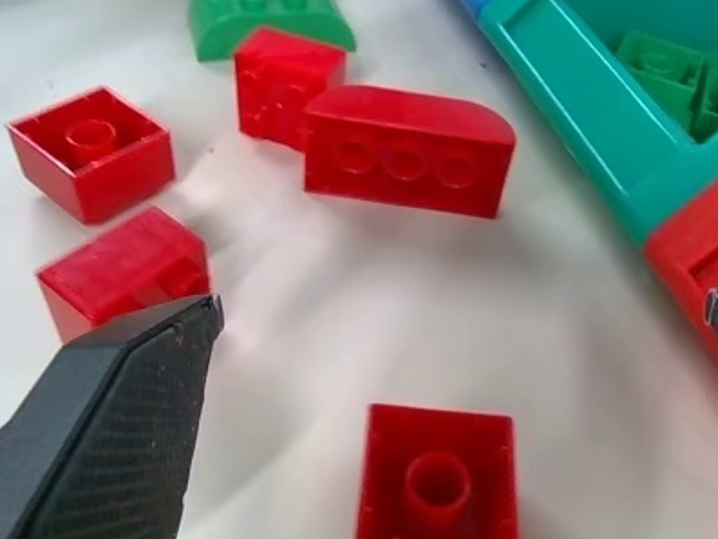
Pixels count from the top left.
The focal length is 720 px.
Find the real distance, not the image one, between pixel (x=612, y=283) and pixel (x=359, y=149).
(a) 8.5cm (b) 5.9cm
(a)
Which lies at the greater depth: pixel (x=275, y=147) or pixel (x=612, y=283)?
(a) pixel (x=275, y=147) (b) pixel (x=612, y=283)
(a)
What is the distance between pixel (x=13, y=292) and pixel (x=140, y=114), measured point to point?
(a) 3.6cm (b) 2.2cm (c) 6.0cm
(c)
Pixel (x=603, y=172) — depth?
(a) 11.4cm (b) 20.0cm
(b)
Quick one: depth of pixel (x=103, y=226)?
(a) 21.0cm (b) 11.5cm (c) 6.3cm
(a)
Along the viewing direction, how far away is pixel (x=359, y=149)?
(a) 56.4cm (b) 13.2cm (c) 34.7cm (d) 21.4cm
(d)
Estimate the distance between the camera and pixel (x=140, y=114).
(a) 81.5cm (b) 10.9cm (c) 21.3cm (d) 41.6cm
(c)
